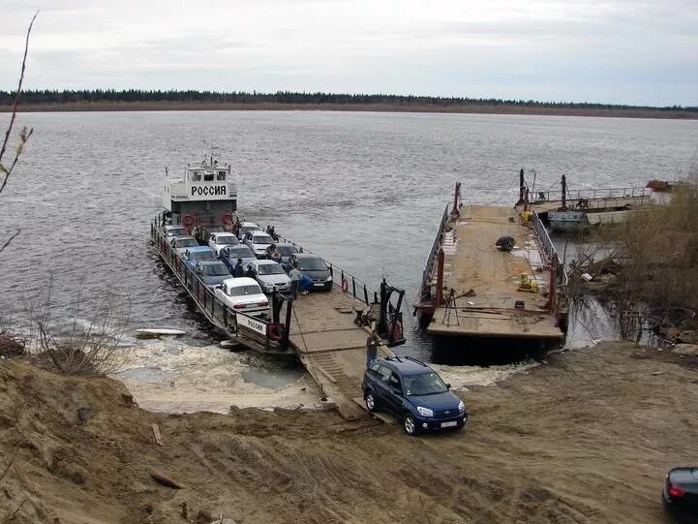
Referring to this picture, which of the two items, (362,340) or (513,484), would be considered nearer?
(513,484)

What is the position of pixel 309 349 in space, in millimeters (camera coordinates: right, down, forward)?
(-1220, 2677, 22375)

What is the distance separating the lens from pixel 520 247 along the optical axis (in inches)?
1513

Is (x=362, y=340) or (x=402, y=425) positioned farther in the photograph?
(x=362, y=340)

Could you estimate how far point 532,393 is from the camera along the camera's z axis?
2139 centimetres

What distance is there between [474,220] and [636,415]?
94.8 feet

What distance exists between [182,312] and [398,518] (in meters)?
20.7

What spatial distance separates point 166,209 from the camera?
4531 cm

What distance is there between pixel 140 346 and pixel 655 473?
57.8ft

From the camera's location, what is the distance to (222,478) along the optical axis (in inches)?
554

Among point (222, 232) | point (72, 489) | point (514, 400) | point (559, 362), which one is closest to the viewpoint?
point (72, 489)

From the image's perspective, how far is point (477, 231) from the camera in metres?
42.6

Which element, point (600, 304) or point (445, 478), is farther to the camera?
point (600, 304)

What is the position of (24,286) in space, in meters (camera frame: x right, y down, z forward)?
(-15.88, 1.19, 35.66)

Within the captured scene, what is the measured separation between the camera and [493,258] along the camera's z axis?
3544 cm

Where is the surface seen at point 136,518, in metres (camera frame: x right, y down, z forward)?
(-3.38, 4.08, 11.57)

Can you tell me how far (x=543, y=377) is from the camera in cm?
2344

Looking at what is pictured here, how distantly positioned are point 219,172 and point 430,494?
102ft

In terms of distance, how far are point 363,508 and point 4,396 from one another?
6728mm

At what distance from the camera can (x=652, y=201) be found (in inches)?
1933

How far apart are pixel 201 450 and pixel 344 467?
3.03 m

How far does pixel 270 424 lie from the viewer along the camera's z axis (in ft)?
57.5

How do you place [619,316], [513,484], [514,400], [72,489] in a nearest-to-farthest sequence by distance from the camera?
[72,489] < [513,484] < [514,400] < [619,316]
